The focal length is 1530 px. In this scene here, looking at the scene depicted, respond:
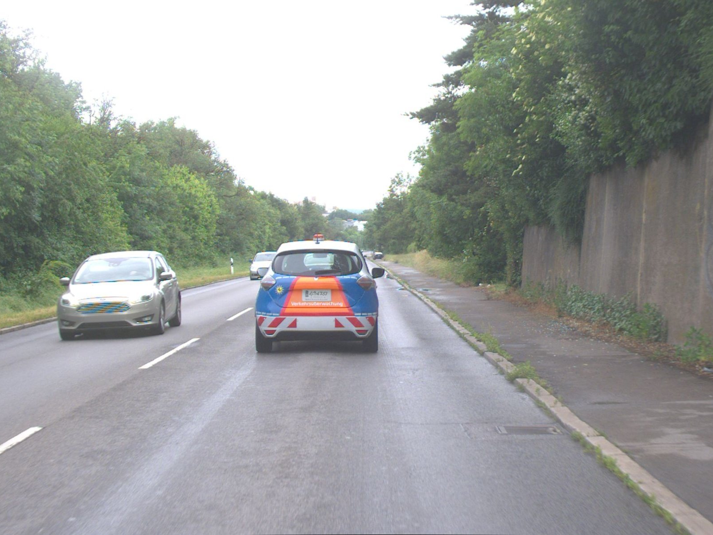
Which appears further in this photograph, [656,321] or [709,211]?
[656,321]

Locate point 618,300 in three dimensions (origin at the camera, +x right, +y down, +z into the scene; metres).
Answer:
(4.08, 0.52, 23.78)

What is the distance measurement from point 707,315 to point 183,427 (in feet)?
25.2

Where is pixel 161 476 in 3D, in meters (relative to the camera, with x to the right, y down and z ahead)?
(-1.28, 1.36, 10.03)

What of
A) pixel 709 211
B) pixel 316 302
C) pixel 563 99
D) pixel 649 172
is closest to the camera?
pixel 709 211

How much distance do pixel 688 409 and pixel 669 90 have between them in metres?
6.22

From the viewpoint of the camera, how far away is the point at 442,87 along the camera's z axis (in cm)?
4851

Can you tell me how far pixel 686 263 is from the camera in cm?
1927

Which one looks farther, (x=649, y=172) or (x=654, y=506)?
(x=649, y=172)

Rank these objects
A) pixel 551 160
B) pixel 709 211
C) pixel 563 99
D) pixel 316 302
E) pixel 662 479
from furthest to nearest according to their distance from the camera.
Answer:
pixel 551 160 > pixel 563 99 > pixel 316 302 > pixel 709 211 > pixel 662 479

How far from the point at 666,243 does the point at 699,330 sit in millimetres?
2585

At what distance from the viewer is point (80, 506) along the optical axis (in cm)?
885

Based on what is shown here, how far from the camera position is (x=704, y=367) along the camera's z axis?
16.5 meters

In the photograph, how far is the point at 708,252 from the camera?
1797 centimetres

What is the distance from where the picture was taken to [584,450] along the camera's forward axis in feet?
36.7

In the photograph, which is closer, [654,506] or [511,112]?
[654,506]

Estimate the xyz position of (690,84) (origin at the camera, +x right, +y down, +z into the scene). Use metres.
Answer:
(3.92, -2.13, 17.87)

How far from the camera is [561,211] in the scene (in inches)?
1213

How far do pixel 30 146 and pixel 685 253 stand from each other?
31.6 metres

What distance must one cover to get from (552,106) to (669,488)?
19871 millimetres

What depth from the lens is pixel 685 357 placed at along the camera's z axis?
17.9 meters

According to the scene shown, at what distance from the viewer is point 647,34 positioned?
18.6 metres

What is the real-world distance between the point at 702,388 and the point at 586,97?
33.5 feet
